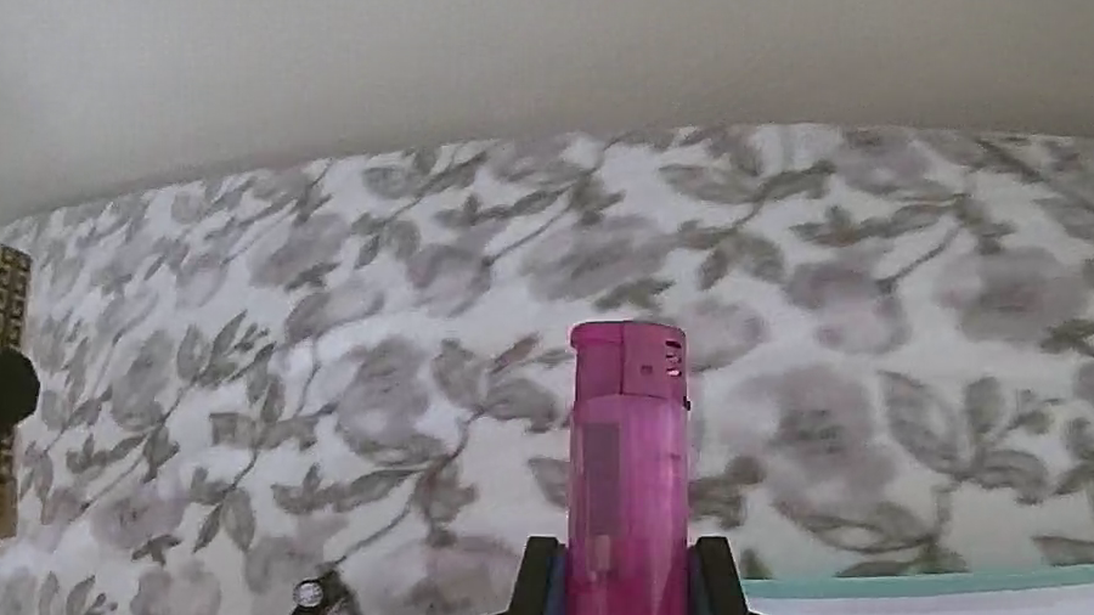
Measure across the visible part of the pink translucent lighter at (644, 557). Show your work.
Physical size ≈ 1.8 cm
Opposite edges: (569, 556), (685, 558)
Size in the image = sqrt((685 - 569)^2 + (558 - 556)^2) = 116 px
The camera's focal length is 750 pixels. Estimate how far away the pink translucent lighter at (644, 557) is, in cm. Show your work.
Distance = focal length * physical size / size in the image = 750 * 1.8 / 116 = 11.6 cm
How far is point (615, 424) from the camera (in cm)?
12.2
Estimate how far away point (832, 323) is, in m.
0.337
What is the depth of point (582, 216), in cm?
41.5
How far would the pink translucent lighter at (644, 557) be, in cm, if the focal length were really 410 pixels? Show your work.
Distance = focal length * physical size / size in the image = 410 * 1.8 / 116 = 6.4 cm
